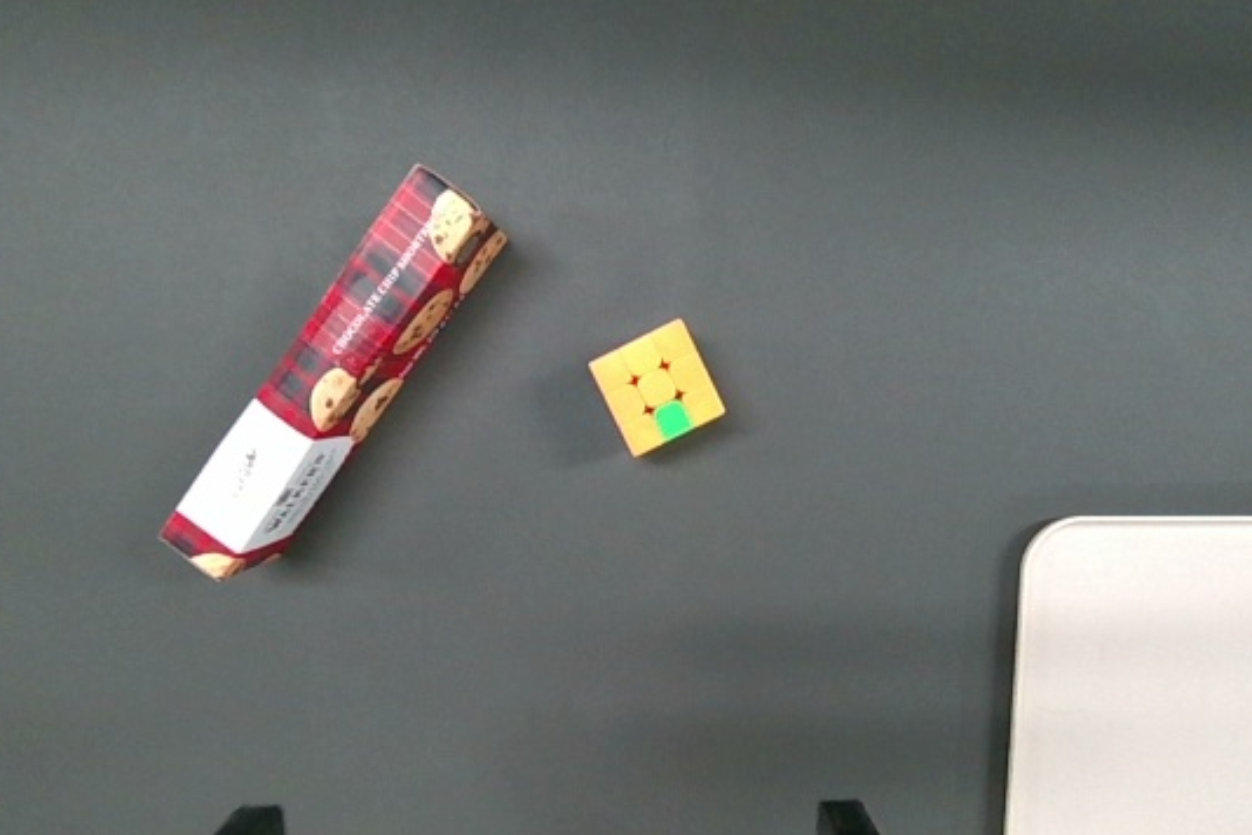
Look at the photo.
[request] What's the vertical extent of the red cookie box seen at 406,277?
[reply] 88 millimetres
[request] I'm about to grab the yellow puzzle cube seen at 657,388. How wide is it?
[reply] 56 millimetres
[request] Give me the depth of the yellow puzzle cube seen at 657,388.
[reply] 487 millimetres
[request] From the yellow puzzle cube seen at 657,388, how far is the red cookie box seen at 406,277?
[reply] 140 millimetres
